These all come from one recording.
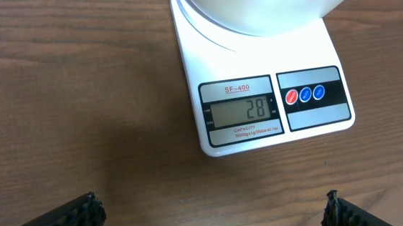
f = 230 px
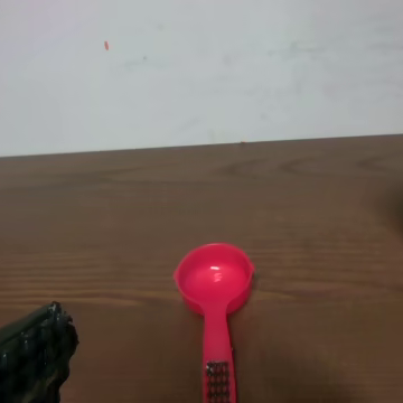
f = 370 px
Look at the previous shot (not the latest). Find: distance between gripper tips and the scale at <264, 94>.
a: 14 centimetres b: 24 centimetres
a
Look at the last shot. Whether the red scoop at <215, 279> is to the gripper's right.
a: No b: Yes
a
